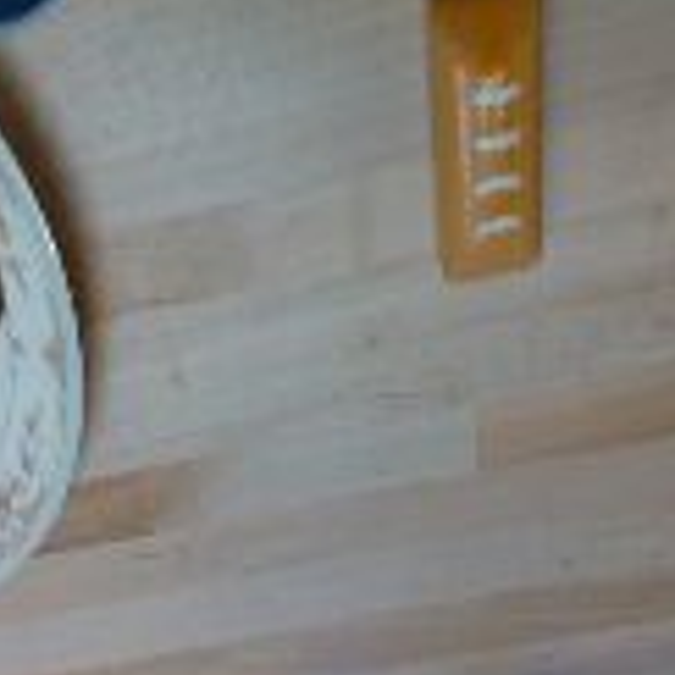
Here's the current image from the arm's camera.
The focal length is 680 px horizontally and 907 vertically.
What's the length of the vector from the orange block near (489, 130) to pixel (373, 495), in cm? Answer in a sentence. In the real scene, the orange block near (489, 130) and pixel (373, 495) are separated by 17.1 cm, point to point.
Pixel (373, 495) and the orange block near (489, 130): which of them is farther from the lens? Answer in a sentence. Comparing how far pixel (373, 495) and the orange block near (489, 130) are from the camera, the farther is pixel (373, 495).
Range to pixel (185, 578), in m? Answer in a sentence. The range from the camera to pixel (185, 578) is 0.416 m.
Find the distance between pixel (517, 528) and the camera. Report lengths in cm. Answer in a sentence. The estimated depth of pixel (517, 528) from the camera is 41.2 cm.
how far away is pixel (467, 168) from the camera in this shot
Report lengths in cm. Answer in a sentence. In this image, the depth of pixel (467, 168) is roughly 32.6 cm.
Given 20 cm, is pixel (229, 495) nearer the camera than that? no
